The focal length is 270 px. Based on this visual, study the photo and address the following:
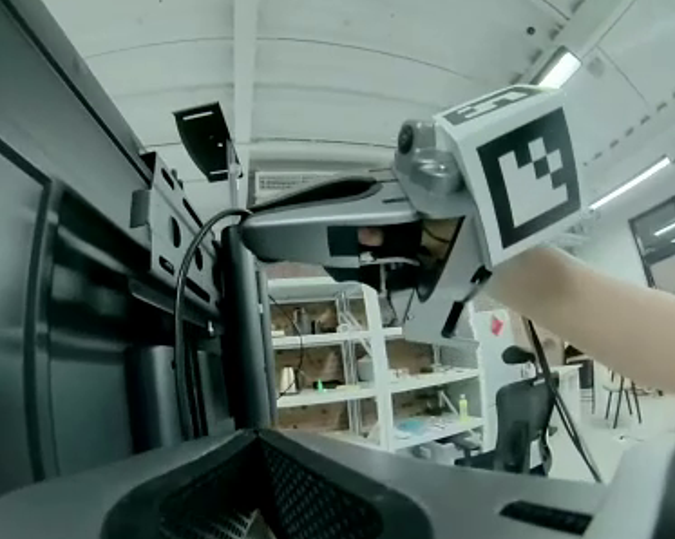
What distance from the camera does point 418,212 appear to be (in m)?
0.133

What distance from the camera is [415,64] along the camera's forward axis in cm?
161.0

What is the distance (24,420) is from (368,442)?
2316 mm

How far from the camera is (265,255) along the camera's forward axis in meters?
0.161

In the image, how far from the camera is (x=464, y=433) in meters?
2.105

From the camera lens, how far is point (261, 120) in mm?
1798

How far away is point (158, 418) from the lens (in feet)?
0.724

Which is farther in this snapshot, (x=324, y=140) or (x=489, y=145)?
(x=324, y=140)

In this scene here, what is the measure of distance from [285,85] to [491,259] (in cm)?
189.7

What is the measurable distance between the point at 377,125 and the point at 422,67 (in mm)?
564

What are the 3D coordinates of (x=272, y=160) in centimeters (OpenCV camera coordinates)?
(-50.8, -92.8, 218.9)

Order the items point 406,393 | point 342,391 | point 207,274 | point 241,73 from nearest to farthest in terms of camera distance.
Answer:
point 207,274 < point 241,73 < point 342,391 < point 406,393

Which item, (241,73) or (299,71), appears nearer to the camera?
(241,73)

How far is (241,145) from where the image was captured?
1733 mm

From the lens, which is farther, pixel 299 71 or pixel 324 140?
pixel 324 140

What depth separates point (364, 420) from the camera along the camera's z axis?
238.3 centimetres

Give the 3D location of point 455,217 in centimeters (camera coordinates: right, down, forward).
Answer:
(5.4, -2.4, 12.8)

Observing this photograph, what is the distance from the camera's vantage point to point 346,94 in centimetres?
176.2

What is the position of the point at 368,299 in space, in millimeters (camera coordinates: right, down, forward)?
(240, 228, 2160)

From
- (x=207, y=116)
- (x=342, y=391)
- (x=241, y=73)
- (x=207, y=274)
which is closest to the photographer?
(x=207, y=274)

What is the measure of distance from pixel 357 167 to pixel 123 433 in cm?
261.7

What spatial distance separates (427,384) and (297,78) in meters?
2.353

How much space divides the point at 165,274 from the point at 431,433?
2.383 meters
